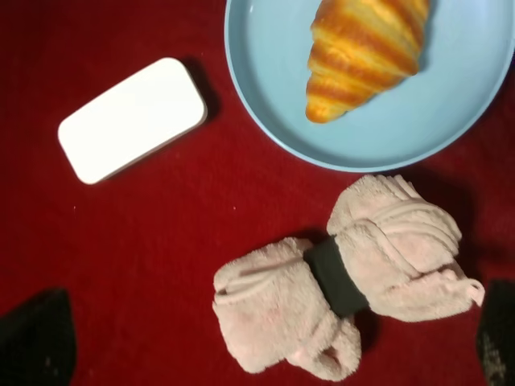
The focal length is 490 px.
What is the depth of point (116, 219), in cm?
46.2
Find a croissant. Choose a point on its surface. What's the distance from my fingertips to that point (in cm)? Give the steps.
Where the fingertips would meet: at (275, 314), depth ≈ 12.4 cm
Croissant: at (367, 40), depth ≈ 33.4 cm
Forward = object depth - fingertip depth = 33.4 - 12.4 = 21.0 cm
Right of the fingertips ≈ 6.8 cm
Down from the fingertips ≈ -13.6 cm
Distance = √(forward² + right² + down²) = √(21.0² + 6.8² + (-13.6)²) = 25.9 cm
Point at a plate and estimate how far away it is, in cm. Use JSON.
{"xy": [419, 117], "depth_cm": 38.5}
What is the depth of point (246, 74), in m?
0.418
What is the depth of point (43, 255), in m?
0.480
